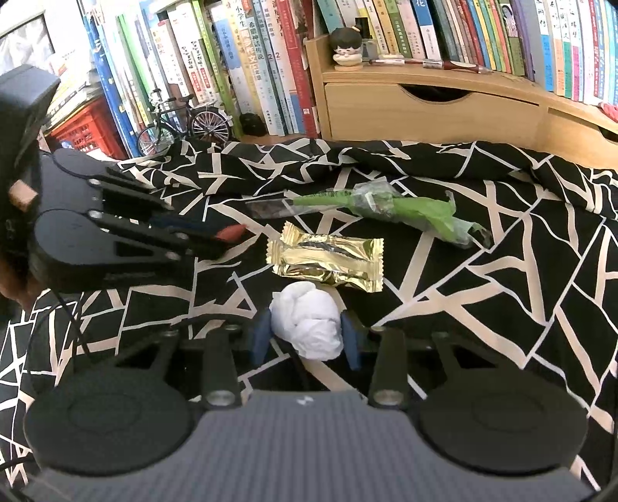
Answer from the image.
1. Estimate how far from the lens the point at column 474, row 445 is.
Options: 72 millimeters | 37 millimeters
37 millimeters
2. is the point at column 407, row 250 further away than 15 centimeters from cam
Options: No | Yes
Yes
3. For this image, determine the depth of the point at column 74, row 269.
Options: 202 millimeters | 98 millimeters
98 millimeters
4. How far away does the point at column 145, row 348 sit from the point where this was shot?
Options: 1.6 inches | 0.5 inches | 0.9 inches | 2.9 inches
2.9 inches
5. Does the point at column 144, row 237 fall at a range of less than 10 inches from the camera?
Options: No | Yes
Yes
